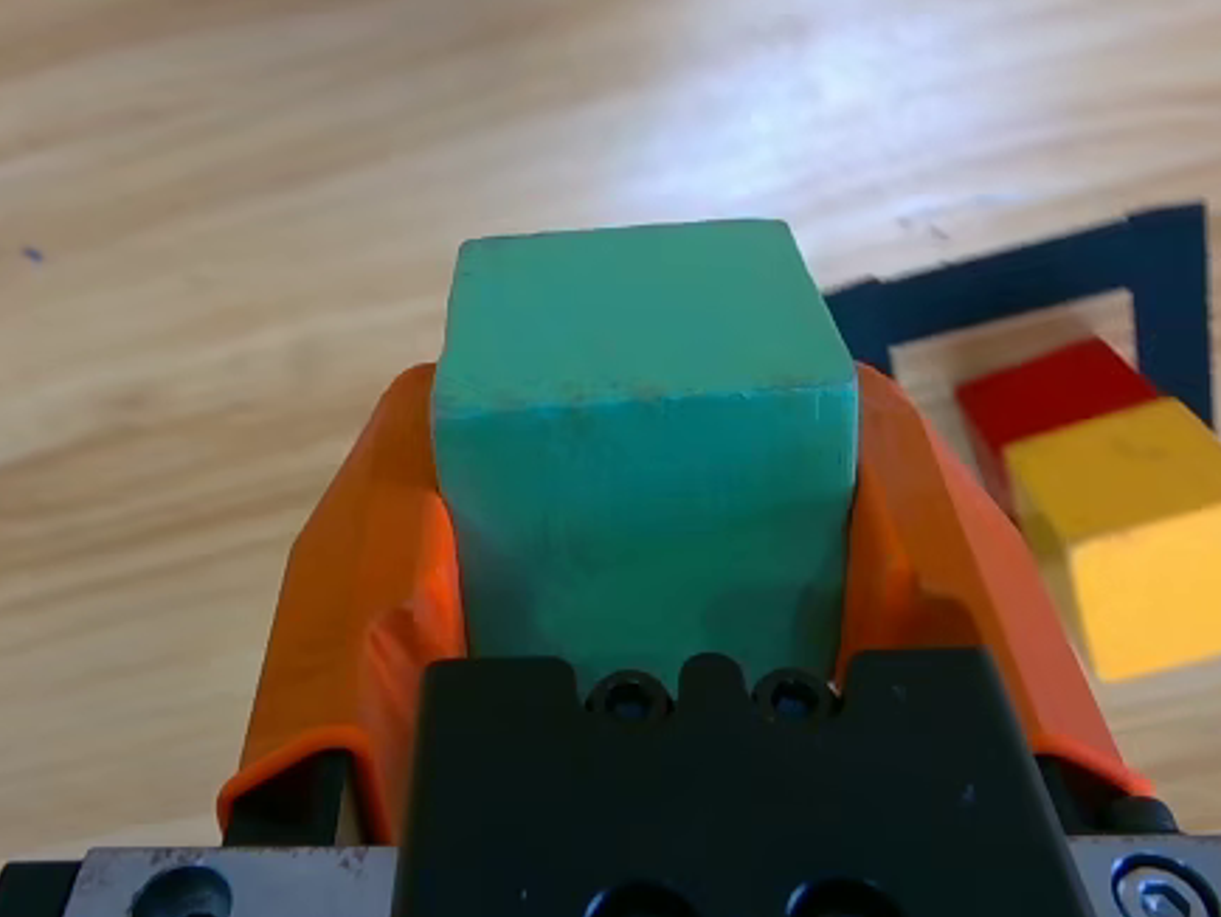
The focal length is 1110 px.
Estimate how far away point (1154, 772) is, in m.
0.35
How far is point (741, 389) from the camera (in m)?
0.10
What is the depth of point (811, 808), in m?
0.07
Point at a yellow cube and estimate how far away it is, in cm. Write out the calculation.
Location: (1149, 527)
Endpoints: (1116, 414), (1189, 663)
Size in the image = sqrt((1189 - 1116)**2 + (663 - 414)**2) = 259 px
Real size ~ 5.5 cm
Depth = focal length * real size / size in the image = 1110 * 5.5 / 259 = 23.6 cm
